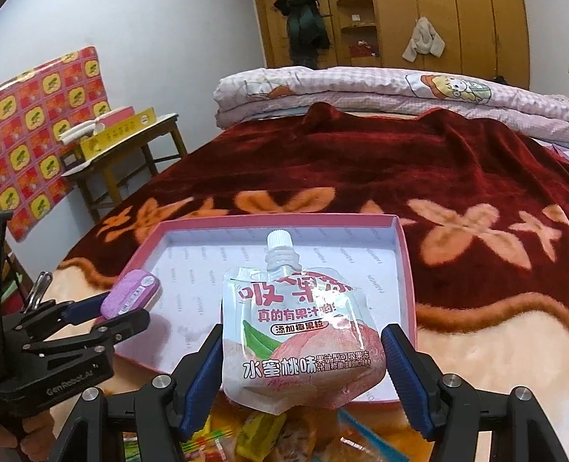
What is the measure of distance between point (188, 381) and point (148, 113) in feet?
4.999

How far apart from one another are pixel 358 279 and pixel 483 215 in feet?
0.683

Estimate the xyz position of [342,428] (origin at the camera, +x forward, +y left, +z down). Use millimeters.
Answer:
(111, -29, 105)

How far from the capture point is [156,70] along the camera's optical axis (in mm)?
1525

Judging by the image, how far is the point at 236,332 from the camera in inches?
3.82

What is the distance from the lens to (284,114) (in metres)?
0.965

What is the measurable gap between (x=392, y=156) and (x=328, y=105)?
0.349 meters

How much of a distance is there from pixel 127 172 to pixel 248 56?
82.80 inches

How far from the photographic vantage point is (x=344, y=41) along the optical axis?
95.68 inches

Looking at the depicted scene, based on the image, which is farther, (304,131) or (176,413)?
(304,131)

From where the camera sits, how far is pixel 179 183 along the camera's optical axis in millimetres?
516

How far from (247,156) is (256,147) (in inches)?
2.30

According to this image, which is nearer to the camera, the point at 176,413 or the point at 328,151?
the point at 176,413

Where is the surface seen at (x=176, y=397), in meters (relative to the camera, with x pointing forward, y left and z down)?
(0.063, 0.033, 0.048)

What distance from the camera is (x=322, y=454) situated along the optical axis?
0.369 feet

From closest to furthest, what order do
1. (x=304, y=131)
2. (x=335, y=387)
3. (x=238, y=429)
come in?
(x=335, y=387)
(x=238, y=429)
(x=304, y=131)

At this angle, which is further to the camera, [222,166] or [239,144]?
[239,144]

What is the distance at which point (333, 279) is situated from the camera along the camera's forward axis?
12.4 cm

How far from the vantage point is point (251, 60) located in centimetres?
270.0

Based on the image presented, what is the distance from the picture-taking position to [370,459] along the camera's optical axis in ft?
0.305

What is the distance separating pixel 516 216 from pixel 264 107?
96.7 cm

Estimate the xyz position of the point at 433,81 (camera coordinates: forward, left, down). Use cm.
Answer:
(75.0, -52.2, -56.9)

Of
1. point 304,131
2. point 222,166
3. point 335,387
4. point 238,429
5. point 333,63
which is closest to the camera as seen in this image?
point 335,387
